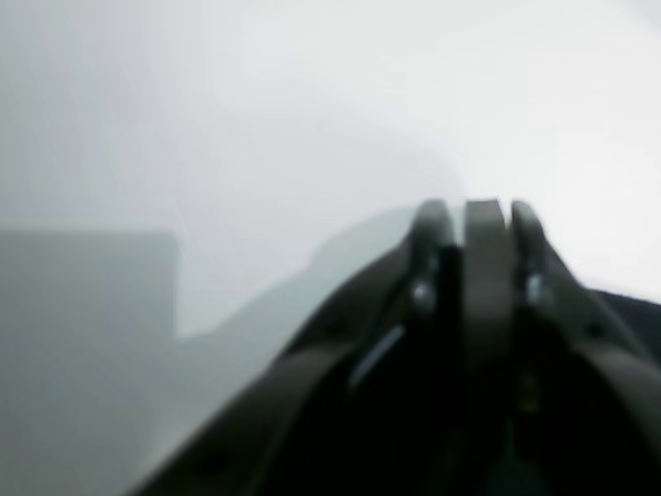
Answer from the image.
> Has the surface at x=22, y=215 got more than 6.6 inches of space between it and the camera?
no
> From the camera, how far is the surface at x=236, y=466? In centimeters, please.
about 6.6 centimeters
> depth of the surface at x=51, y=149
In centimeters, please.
about 13.0 centimeters
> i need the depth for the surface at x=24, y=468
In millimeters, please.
about 130 millimeters
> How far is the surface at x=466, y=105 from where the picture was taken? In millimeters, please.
about 121 millimeters
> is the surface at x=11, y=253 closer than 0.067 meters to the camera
no
